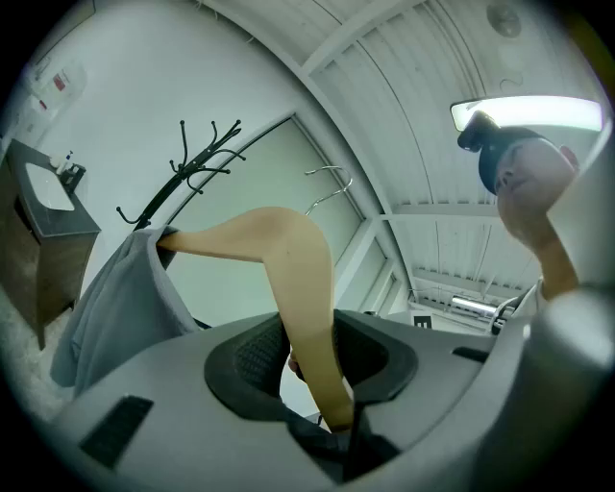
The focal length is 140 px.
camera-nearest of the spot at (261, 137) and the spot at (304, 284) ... the spot at (304, 284)
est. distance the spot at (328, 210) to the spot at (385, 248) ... 1.28 m
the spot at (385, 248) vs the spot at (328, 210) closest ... the spot at (328, 210)
